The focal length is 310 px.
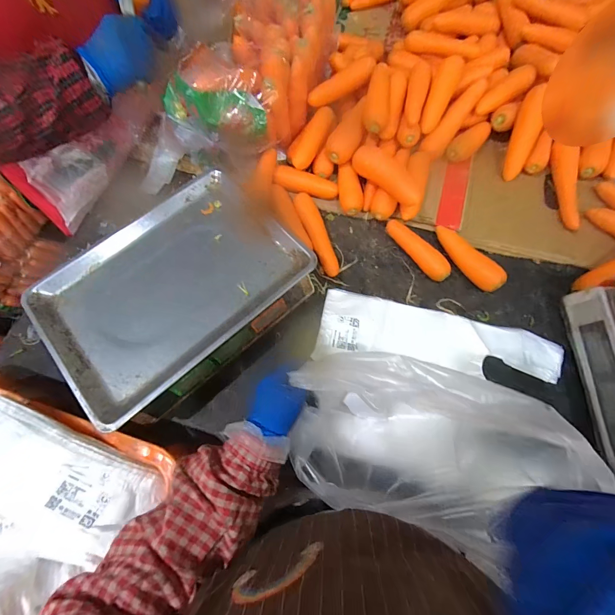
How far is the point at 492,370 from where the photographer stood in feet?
1.556

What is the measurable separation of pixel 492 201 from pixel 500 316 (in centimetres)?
22.3

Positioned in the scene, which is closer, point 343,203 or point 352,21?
point 343,203

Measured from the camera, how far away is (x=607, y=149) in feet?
1.766

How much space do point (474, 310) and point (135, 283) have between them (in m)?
0.529

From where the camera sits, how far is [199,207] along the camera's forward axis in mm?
483

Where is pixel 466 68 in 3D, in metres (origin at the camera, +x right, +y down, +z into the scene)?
(0.274, -0.412, 0.535)

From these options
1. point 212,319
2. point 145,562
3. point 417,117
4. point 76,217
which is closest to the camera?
point 145,562

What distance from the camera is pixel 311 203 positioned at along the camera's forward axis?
21.76 inches

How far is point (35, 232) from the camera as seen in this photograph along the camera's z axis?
1.289 m

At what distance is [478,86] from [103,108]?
606mm

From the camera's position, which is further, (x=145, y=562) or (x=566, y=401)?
(x=566, y=401)

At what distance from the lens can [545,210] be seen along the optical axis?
0.558 metres

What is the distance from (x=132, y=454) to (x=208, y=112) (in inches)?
18.76

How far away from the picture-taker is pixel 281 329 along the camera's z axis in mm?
523

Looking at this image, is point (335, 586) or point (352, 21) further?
point (352, 21)

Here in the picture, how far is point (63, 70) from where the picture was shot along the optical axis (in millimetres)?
400

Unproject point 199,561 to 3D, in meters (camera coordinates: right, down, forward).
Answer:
(-0.093, 0.218, 0.266)

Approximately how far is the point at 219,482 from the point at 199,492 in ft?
0.070

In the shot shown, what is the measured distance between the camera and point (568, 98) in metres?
0.601

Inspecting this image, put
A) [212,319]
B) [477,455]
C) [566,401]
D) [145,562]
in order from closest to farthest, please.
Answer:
[145,562], [477,455], [212,319], [566,401]

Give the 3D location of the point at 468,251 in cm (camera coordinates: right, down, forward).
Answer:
(26.6, -9.3, 51.3)

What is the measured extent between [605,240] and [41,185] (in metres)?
0.964
